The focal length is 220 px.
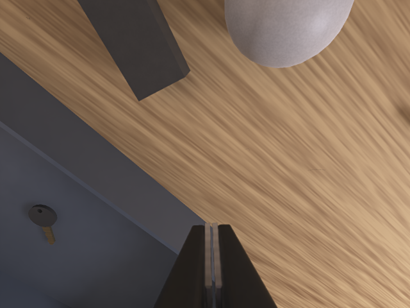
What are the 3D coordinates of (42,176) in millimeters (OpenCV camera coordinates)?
(-125, 18, 170)

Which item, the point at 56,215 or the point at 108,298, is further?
the point at 108,298

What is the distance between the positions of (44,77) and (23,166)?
2.85 inches

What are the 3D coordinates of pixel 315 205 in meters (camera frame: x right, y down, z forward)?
(0.091, 0.043, 0.182)

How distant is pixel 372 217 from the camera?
0.186m

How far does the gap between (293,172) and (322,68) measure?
7.4 centimetres

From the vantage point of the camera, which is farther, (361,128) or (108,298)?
(108,298)

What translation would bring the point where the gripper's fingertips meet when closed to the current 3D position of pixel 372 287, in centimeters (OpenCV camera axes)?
(16.9, 10.6, 14.5)

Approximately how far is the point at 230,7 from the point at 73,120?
0.387ft

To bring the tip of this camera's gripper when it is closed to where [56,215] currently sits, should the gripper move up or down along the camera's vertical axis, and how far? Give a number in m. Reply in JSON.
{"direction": "down", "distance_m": 0.022}

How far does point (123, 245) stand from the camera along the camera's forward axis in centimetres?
20.0

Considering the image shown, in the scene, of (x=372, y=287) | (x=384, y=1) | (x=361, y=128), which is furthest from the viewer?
(x=372, y=287)

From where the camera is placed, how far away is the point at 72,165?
0.399ft

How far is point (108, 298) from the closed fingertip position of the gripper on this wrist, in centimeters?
22.5

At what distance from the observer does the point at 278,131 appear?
0.507ft

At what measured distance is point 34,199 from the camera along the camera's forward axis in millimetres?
179

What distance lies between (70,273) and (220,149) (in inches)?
7.75

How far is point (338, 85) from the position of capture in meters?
0.141

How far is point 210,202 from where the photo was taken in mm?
182

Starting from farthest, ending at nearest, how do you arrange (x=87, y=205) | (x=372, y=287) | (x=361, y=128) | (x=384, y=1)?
(x=372, y=287)
(x=87, y=205)
(x=361, y=128)
(x=384, y=1)

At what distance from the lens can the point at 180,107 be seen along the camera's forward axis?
14.8cm

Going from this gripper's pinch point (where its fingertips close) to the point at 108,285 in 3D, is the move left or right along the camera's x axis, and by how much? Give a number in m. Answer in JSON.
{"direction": "left", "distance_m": 0.101}

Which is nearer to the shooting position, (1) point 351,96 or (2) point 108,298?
(1) point 351,96

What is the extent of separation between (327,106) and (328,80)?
0.017 metres

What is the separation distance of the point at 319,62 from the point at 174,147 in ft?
0.357

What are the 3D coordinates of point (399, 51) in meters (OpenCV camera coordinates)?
(0.116, -0.061, 0.131)

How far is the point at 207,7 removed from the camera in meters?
0.123
